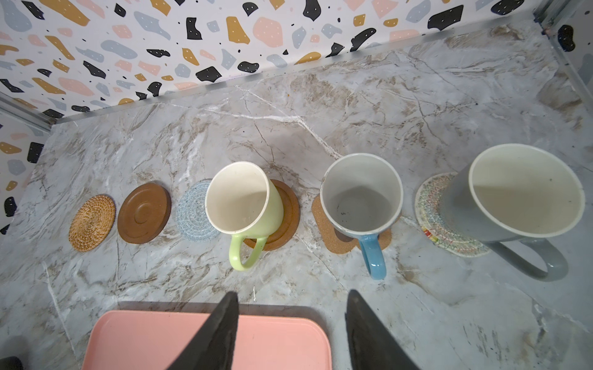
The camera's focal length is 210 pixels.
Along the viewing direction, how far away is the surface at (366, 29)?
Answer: 41cm
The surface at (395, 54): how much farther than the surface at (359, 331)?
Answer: 32cm
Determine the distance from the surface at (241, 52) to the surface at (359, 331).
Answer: 50cm
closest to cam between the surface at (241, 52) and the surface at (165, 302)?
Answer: the surface at (165, 302)
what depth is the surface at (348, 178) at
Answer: 26cm
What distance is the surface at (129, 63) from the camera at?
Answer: 46cm
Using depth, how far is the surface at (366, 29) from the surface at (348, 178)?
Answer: 32cm
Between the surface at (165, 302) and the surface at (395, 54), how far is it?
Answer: 58cm
